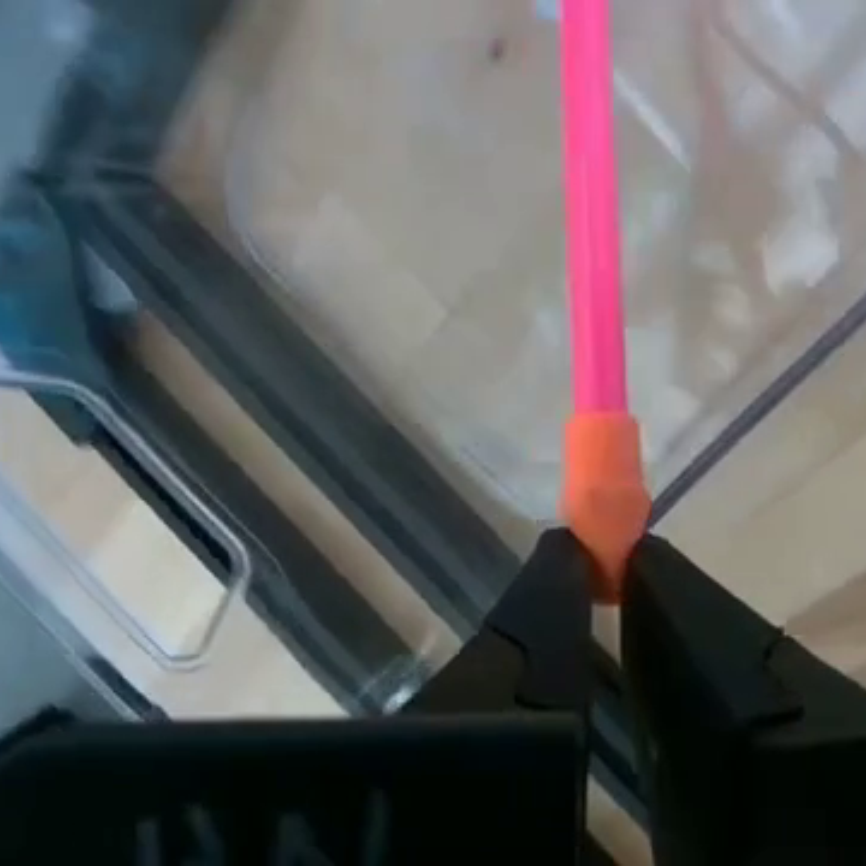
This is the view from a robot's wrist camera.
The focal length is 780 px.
<question>Can you confirm the jaws are lined up with the bin seen at (778, 145) to within 4 cm?
A: Yes
B: No</question>
<answer>B</answer>
<question>Advance the TCP 5.7 cm along its approach direction: would it remain short of the bin seen at (778, 145)?
A: No
B: Yes</question>
<answer>B</answer>
<question>Measure how far the pink pencil seen at (585, 220) sits above or below the gripper's centerline in the wrist view.
A: 5 cm down
B: 5 cm up</question>
<answer>B</answer>
<question>How far must I push the gripper forward so the fingertips line up with the pink pencil seen at (585, 220)?
A: 14 cm
B: 2 cm
C: 4 cm
D: 7 cm</question>
<answer>B</answer>
